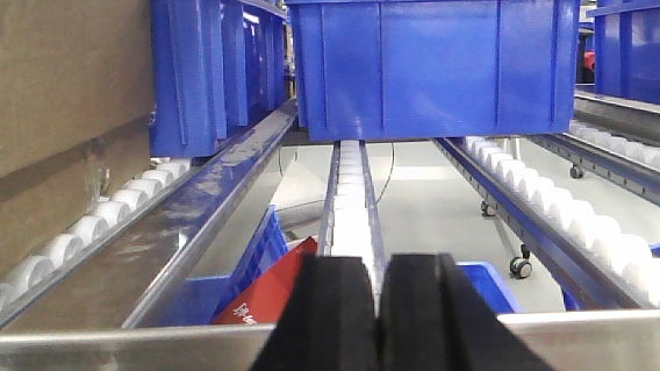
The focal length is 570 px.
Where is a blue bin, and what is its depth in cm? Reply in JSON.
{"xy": [435, 58], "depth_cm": 66.1}
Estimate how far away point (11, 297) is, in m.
0.311
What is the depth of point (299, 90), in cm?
68.5
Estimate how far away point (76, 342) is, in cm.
18.6
